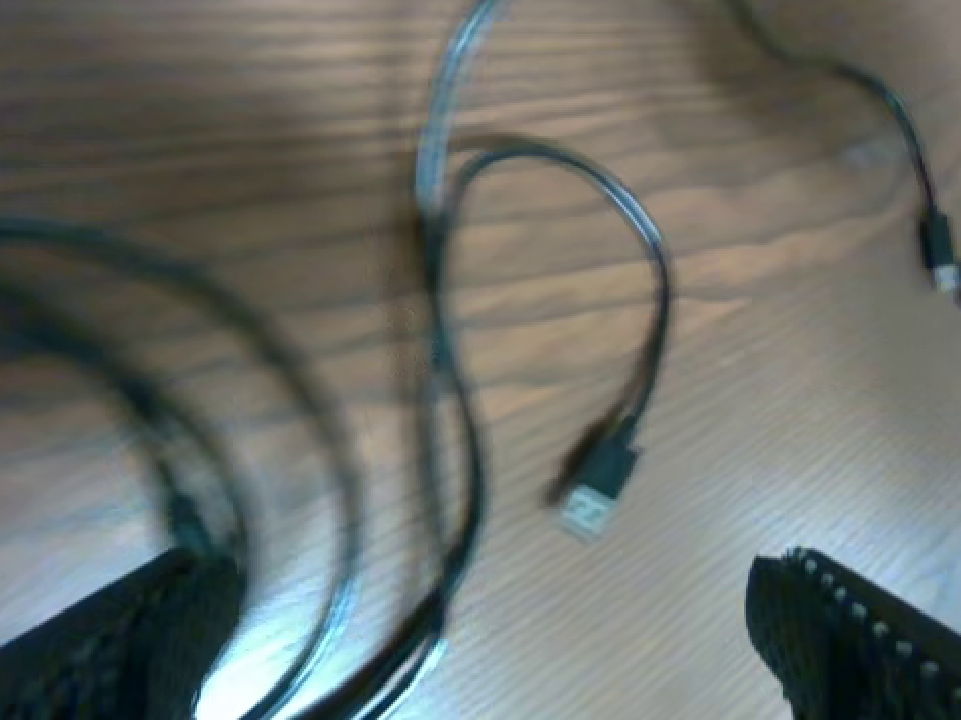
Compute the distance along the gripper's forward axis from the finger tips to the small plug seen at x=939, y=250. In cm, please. 26.2
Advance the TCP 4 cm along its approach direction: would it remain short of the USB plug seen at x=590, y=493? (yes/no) Yes.
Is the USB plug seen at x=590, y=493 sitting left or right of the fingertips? right
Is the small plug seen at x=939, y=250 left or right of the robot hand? right
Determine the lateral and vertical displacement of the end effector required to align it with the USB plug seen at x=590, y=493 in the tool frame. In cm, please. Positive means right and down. (2.9, 5.3)
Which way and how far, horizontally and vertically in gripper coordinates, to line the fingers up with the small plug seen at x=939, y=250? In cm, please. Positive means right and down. (23.2, 2.9)
